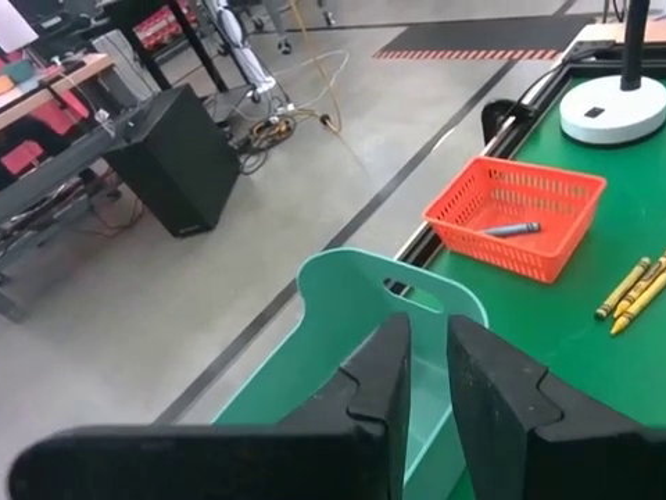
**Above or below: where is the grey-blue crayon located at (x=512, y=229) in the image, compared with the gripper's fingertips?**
Above

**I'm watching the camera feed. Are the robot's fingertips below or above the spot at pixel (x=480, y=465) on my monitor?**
Above

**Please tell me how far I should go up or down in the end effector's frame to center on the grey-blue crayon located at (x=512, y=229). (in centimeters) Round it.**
9 down

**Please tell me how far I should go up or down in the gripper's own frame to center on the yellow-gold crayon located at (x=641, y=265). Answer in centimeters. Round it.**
9 down

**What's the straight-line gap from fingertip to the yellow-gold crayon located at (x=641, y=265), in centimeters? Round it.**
37

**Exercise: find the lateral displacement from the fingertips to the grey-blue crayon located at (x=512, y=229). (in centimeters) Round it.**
12 to the right

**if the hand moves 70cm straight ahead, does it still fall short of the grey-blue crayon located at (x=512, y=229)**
No

